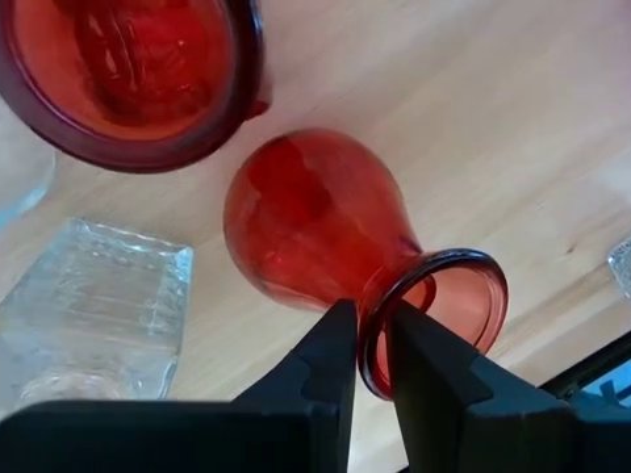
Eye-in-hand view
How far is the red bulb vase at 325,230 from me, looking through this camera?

About 5.0 in.

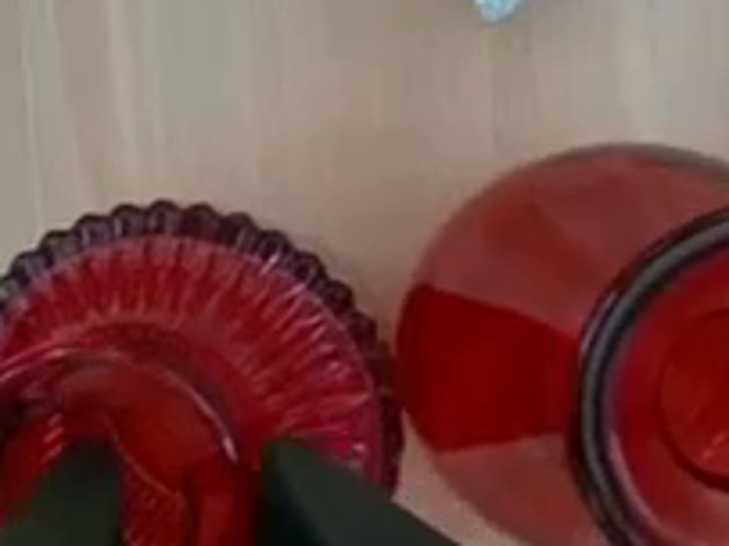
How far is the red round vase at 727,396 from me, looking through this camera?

About 5.4 in.

